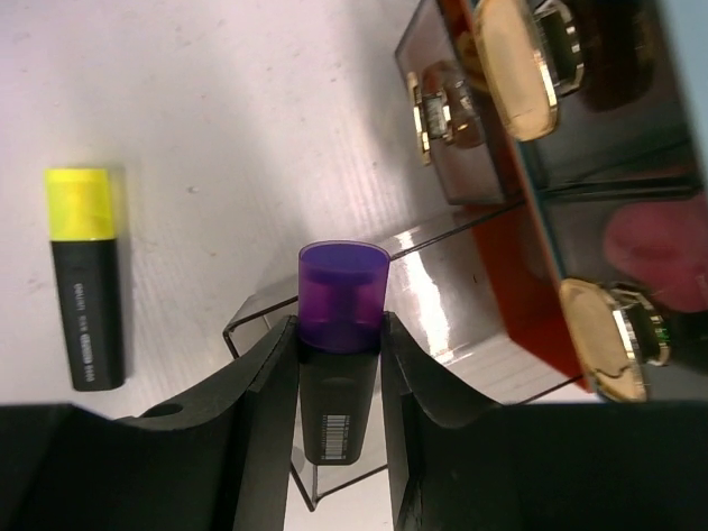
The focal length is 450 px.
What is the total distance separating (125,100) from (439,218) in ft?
0.535

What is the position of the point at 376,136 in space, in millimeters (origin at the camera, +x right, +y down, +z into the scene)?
(11, -65, 223)

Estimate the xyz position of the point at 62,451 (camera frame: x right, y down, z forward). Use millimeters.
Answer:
(-21, 14, 32)

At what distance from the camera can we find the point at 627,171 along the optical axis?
0.106 meters

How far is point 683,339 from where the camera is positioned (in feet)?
0.362

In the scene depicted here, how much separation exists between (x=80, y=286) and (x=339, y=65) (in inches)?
6.31

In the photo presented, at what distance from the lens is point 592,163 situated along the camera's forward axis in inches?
4.57

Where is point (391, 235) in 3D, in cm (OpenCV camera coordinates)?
(1.9, -1.6, 23.0)

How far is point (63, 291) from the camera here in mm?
202

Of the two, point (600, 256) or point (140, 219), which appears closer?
point (600, 256)

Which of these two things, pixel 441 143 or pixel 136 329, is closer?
pixel 441 143

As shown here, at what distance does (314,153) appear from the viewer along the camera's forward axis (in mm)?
221

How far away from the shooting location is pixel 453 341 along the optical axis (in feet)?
0.791

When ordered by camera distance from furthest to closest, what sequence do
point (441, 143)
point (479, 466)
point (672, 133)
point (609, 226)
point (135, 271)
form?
1. point (135, 271)
2. point (441, 143)
3. point (609, 226)
4. point (672, 133)
5. point (479, 466)

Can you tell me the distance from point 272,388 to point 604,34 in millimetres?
104

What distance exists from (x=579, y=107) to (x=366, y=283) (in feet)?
0.236

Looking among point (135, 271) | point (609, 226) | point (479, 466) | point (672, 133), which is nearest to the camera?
point (479, 466)

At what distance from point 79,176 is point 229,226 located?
68mm

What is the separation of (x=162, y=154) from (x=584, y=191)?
0.183 meters

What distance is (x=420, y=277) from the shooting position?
0.769 feet

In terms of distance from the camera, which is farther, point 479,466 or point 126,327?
point 126,327

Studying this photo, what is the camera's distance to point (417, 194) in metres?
0.229

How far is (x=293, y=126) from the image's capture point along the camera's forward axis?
0.715ft
